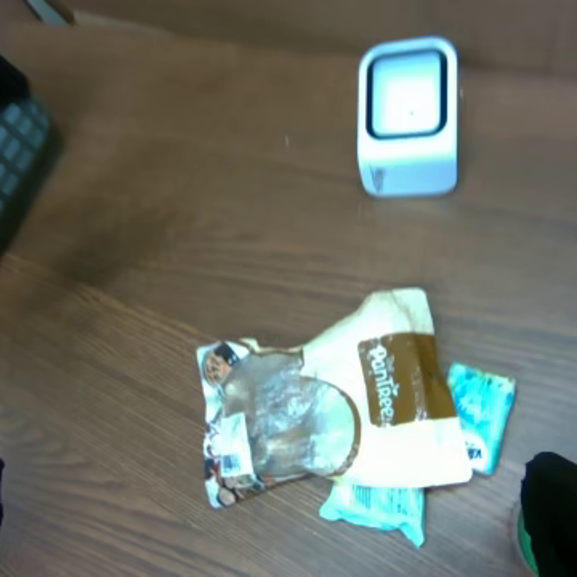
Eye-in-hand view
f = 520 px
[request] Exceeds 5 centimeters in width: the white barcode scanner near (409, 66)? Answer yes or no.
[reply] Yes.
